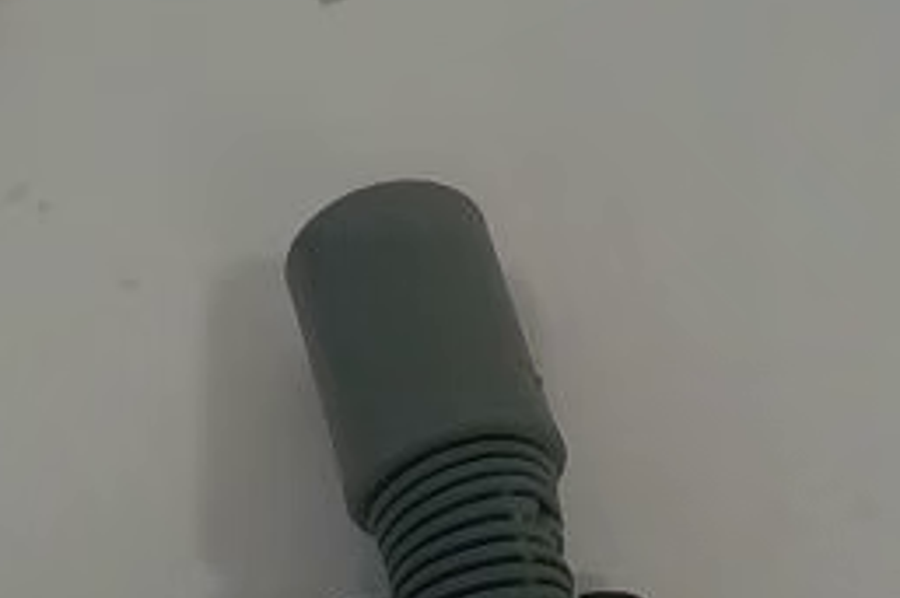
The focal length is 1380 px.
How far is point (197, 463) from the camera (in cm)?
17.2
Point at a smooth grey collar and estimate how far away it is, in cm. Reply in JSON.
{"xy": [407, 319], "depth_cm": 16.8}
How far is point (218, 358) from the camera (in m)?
0.178
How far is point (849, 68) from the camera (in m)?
0.197
